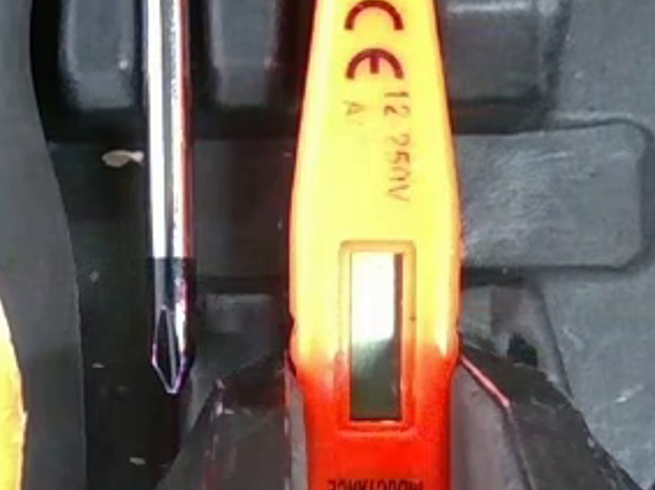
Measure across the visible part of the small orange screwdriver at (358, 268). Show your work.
True size ≈ 1.7 cm
Opposite edges: (292, 268), (459, 268)
Size in pixels = 459 − 292 = 167 px
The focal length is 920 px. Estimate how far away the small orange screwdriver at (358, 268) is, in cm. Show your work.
Distance = focal length × true size / size in pixels = 920 × 1.7 / 167 = 9.4 cm
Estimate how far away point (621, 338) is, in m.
0.116
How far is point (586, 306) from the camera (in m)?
0.115
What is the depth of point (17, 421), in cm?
9.5
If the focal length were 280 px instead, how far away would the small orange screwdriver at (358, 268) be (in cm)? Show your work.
Distance = focal length × true size / size in pixels = 280 × 1.7 / 167 = 2.9 cm
